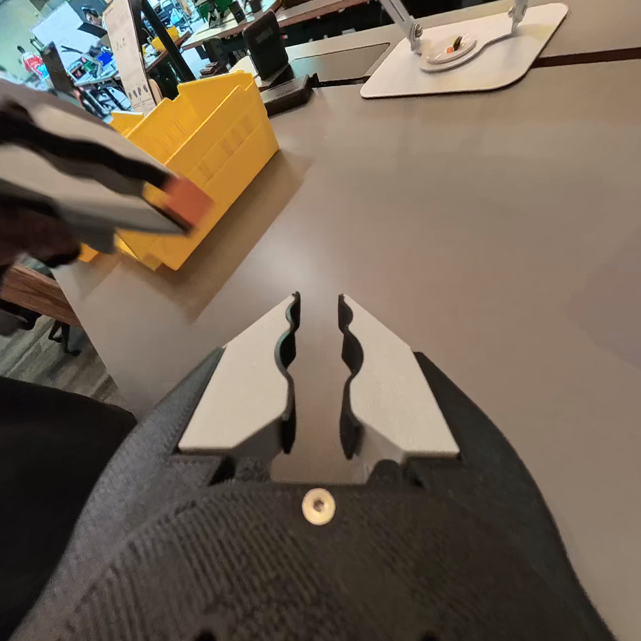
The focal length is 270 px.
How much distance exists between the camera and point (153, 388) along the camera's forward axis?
303 mm

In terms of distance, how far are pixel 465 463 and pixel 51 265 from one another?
1.069 feet

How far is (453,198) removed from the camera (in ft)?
0.88

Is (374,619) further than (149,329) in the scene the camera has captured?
No

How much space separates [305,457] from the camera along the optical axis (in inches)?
8.22

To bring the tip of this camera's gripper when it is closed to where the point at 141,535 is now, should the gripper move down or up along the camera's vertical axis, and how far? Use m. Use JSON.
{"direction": "down", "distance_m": 0.052}

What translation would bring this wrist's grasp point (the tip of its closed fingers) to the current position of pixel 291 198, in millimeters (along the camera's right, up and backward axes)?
(-40, 154, -220)

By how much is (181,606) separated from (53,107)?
0.888ft

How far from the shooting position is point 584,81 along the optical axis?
0.27m

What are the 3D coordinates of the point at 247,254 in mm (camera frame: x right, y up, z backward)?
(-95, 87, -351)

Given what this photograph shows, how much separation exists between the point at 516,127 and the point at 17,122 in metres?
0.41

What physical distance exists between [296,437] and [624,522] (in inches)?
7.55

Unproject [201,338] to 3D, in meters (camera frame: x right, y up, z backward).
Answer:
(-0.139, -0.021, -0.312)

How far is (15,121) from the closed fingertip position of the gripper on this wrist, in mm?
208

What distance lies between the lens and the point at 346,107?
42.8 centimetres

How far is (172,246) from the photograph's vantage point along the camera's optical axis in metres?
0.37

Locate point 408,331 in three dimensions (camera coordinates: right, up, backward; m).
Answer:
(0.073, -0.009, -0.224)

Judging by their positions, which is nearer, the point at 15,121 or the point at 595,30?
the point at 15,121

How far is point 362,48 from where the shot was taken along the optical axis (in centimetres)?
50.5

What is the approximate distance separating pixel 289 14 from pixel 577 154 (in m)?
2.35

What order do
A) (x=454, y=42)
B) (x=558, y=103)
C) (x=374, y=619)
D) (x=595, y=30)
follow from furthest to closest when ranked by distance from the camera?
(x=454, y=42)
(x=595, y=30)
(x=558, y=103)
(x=374, y=619)

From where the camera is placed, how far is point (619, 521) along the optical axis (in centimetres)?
13.7

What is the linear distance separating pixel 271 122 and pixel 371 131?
0.24 m

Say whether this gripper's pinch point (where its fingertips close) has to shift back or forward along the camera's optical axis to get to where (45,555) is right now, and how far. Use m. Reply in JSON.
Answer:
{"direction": "forward", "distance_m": 0.020}

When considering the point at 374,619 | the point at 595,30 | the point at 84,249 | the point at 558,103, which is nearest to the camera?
the point at 374,619

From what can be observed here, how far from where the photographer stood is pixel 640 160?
21.7 cm

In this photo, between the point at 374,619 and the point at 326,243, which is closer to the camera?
the point at 374,619
